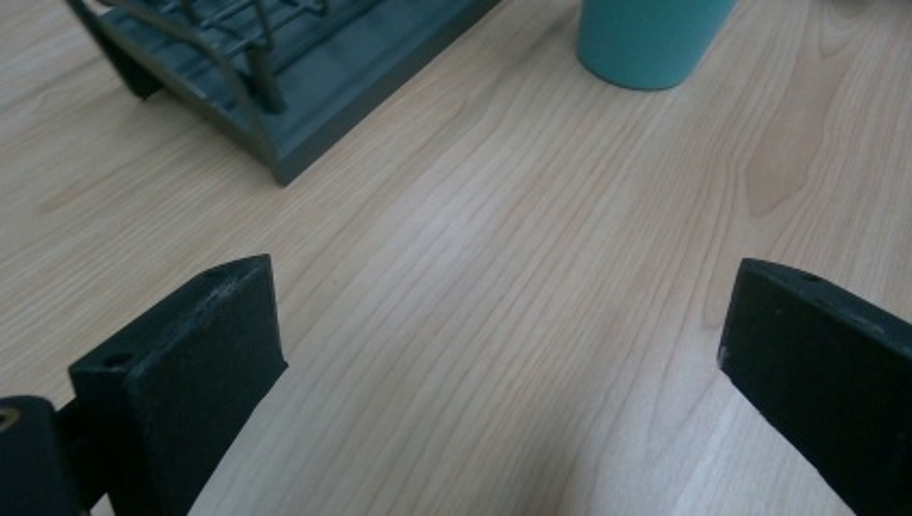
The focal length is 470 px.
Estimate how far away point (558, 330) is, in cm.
15.5
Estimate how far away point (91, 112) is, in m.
0.207
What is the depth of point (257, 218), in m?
0.177
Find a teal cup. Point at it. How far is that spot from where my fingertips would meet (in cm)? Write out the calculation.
Where the fingertips would meet: at (495, 289), depth ≈ 11.4 cm
Teal cup: at (650, 37), depth ≈ 19.7 cm
Ahead = object depth - fingertip depth = 19.7 - 11.4 = 8.3 cm
Right of the fingertips ≈ 7.3 cm
Down from the fingertips ≈ -10.1 cm
Distance = √(ahead² + right² + down²) = √(8.3² + 7.3² + (-10.1)²) = 15.0 cm
